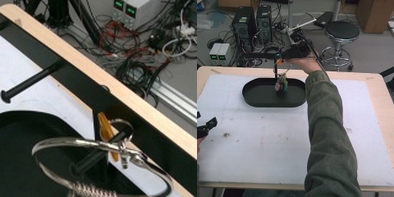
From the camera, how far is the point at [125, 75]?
I'd estimate 132.0 cm.
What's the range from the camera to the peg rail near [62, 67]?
Close to 17.0 cm.
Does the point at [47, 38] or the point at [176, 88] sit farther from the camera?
The point at [176, 88] is more distant.
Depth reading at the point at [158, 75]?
About 132.4 cm from the camera.
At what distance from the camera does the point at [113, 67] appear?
I'd say 137.4 cm.
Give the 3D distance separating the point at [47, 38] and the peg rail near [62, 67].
roughly 35.5 cm
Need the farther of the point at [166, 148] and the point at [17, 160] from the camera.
The point at [17, 160], it's more distant.
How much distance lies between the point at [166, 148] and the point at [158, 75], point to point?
About 122.0 cm.
